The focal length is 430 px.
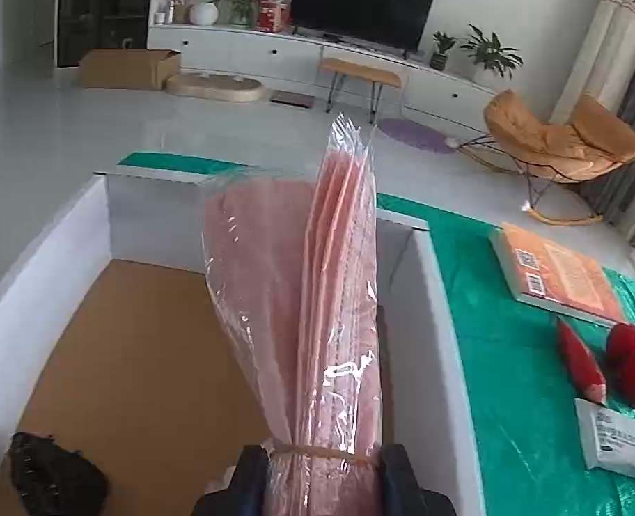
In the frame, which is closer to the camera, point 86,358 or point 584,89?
point 86,358

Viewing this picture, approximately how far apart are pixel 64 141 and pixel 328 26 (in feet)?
5.661

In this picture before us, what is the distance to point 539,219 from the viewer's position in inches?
76.81

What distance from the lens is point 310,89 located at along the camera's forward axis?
2640 mm

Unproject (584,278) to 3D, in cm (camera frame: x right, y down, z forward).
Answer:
(39.5, 1.2, 55.1)

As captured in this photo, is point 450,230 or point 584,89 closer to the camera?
point 450,230

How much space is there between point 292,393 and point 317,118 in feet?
8.031

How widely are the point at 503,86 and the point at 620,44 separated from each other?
2.938 ft

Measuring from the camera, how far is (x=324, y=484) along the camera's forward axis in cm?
9.9

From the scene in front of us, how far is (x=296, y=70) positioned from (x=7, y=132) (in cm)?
177.3

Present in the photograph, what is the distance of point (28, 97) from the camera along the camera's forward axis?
2321 mm

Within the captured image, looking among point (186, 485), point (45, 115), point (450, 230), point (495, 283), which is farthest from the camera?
point (45, 115)

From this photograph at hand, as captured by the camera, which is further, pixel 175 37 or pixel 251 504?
pixel 175 37

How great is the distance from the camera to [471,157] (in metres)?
2.351

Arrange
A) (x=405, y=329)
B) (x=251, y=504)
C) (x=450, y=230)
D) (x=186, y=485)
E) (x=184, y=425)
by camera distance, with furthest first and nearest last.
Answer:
(x=450, y=230) → (x=405, y=329) → (x=184, y=425) → (x=186, y=485) → (x=251, y=504)

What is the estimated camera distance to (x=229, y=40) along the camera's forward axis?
2.502m

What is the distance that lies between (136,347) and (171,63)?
2623 mm

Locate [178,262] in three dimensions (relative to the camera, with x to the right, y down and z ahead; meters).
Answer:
(-0.138, 0.001, 0.414)

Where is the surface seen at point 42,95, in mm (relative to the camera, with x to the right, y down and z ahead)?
(-1826, -1209, 2336)

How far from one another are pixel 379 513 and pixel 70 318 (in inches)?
13.59

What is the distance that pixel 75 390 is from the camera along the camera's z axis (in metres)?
0.291

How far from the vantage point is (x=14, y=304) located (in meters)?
0.248

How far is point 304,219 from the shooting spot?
0.165m
